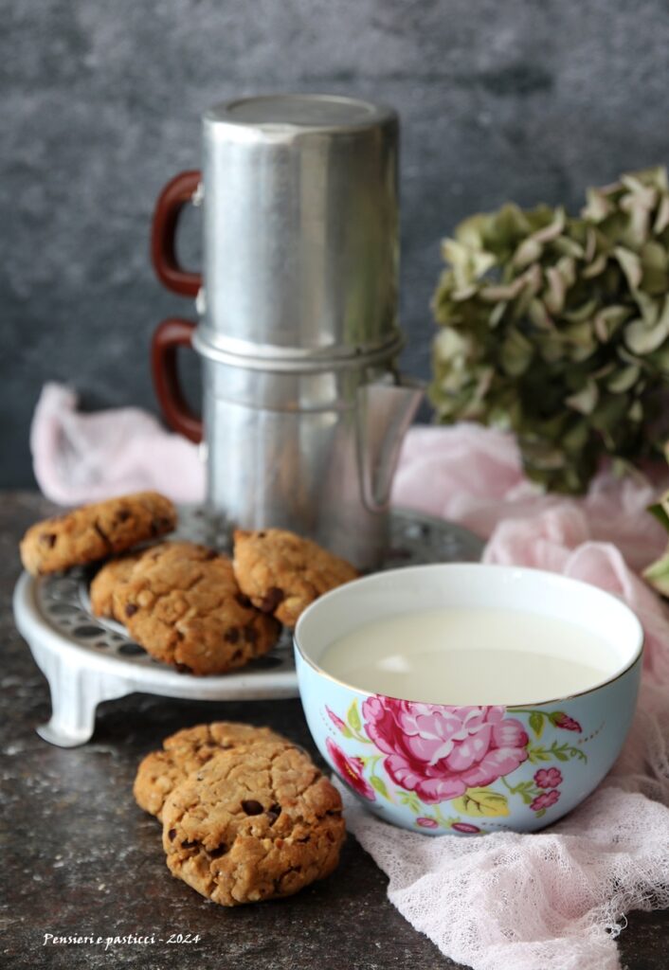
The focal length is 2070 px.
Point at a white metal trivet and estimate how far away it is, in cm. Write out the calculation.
Location: (130, 668)
Edges: (41, 668), (479, 547)
Apparent size = √((479 − 41)² + (668 − 547)²) = 454 px
True size ≈ 18.2 cm
Depth = focal length × true size ÷ apparent size = 2070 × 18.2 ÷ 454 = 83.0 cm
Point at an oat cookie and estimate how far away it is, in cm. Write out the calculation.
Location: (252, 825)
Edges: (163, 847), (340, 804)
Apparent size = √((340 − 163)² + (847 − 804)²) = 182 px
True size ≈ 6.3 cm
Depth = focal length × true size ÷ apparent size = 2070 × 6.3 ÷ 182 = 71.7 cm
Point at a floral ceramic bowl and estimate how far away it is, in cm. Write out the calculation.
Location: (473, 735)
Edges: (304, 700), (633, 712)
Apparent size = √((633 − 304)² + (712 − 700)²) = 329 px
True size ≈ 11.7 cm
Depth = focal length × true size ÷ apparent size = 2070 × 11.7 ÷ 329 = 73.6 cm
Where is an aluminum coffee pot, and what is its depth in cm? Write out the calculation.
Location: (291, 316)
Edges: (283, 95), (303, 533)
Apparent size = √((303 − 283)² + (533 − 95)²) = 438 px
True size ≈ 18.5 cm
Depth = focal length × true size ÷ apparent size = 2070 × 18.5 ÷ 438 = 87.4 cm
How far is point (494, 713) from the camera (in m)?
0.71
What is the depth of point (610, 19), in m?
1.01
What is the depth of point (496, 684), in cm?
74.5
